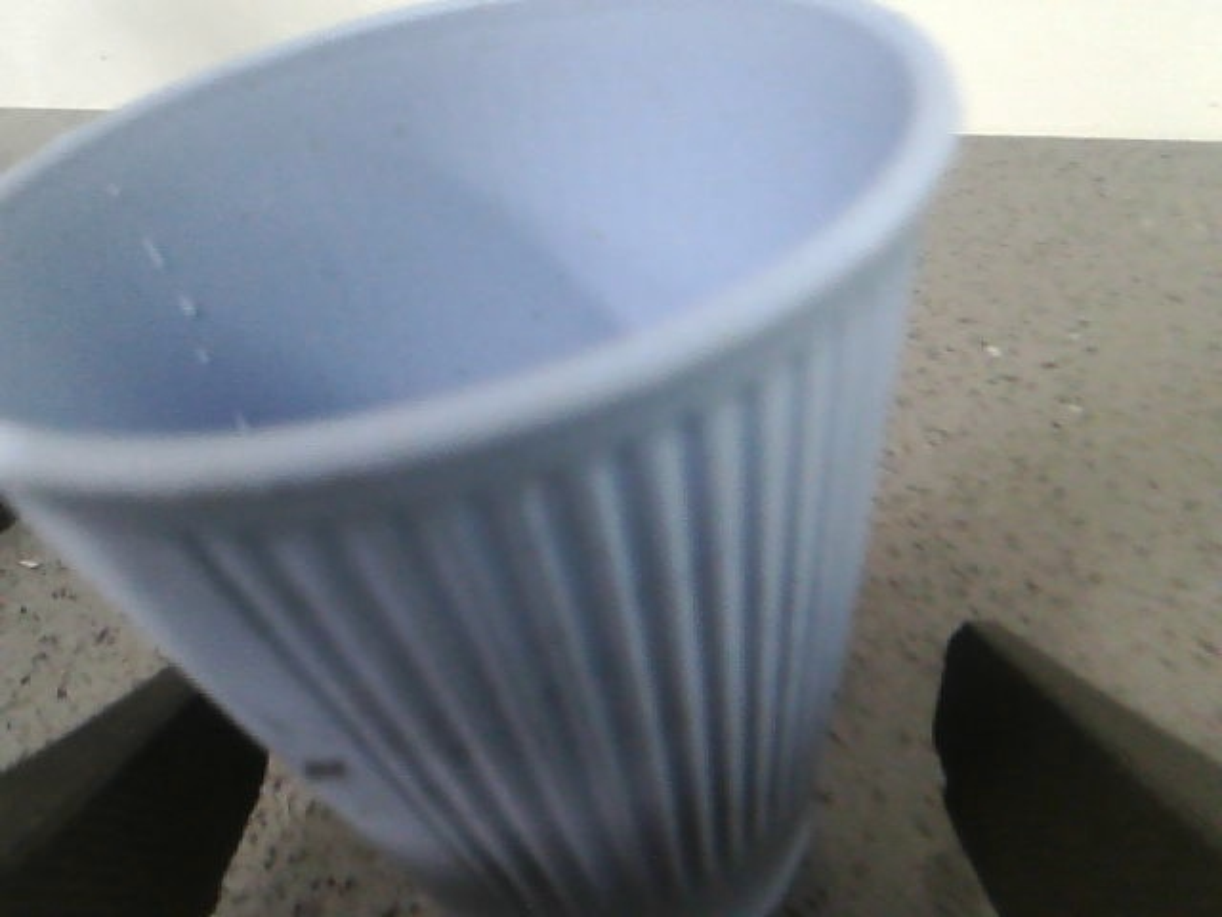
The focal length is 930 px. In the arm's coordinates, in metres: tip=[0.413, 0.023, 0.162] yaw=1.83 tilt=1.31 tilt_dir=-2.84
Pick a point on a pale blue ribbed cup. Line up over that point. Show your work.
Pale blue ribbed cup: at (451, 339)
Going straight down, the gripper lands at: (670, 862)
Error right in the picture ≈ -0.015 m
Error up in the picture ≈ 0.033 m
Picture right, in the arm's axes = (cos(yaw), sin(yaw)) = (cos(1.83), sin(1.83)) = (-0.256, 0.967)
Picture up, in the arm's axes = (-sin(yaw), cos(yaw)) = (-0.967, -0.256)
Move = error right × picture right + error up × picture up = -0.015 × (-0.256, 0.967) + 0.033 × (-0.967, -0.256) = (-0.028, -0.023) m
Target = tip + move = (0.413, 0.023) + (-0.028, -0.023) = (0.385, 0.000) m
Distance to move = √((-0.028)² + (-0.023)²) = 0.036 m
Lined up before moving (within 0.02 m)? 0.036 ≥ 0.02, so no
